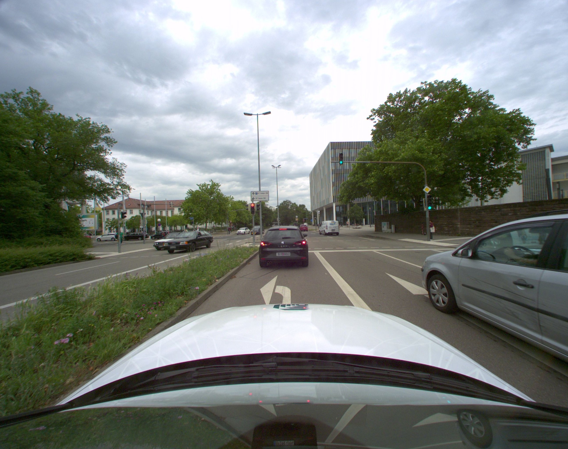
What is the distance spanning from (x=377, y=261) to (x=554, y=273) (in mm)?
6229

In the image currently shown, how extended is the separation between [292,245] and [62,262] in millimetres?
13107

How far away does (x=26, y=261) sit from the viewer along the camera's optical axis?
9972mm

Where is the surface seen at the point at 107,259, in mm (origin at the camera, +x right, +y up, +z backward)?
(-10926, -2159, -12836)

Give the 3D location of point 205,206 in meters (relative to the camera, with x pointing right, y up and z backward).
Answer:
(-18.90, 3.71, -48.46)

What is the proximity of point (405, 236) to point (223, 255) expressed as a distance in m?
17.6

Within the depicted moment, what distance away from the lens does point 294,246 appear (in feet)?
23.5

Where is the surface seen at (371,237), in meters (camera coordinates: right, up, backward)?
(8.51, -1.46, -21.72)

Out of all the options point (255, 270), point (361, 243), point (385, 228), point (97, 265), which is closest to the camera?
point (255, 270)

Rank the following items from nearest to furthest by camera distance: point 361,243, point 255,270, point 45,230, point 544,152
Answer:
point 255,270, point 361,243, point 45,230, point 544,152

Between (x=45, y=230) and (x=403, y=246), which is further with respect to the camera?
(x=45, y=230)

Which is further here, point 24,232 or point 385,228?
point 385,228

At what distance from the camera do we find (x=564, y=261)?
2146mm

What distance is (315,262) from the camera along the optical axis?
328 inches

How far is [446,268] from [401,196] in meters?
27.4

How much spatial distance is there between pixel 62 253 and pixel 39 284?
21.8 ft

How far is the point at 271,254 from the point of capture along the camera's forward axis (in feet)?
23.0

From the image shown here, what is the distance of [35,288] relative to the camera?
20.2 ft

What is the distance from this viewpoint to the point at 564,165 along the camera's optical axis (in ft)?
128

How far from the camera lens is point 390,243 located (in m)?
14.8

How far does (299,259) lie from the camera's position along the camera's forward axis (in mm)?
6951

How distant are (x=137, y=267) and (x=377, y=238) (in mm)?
18529
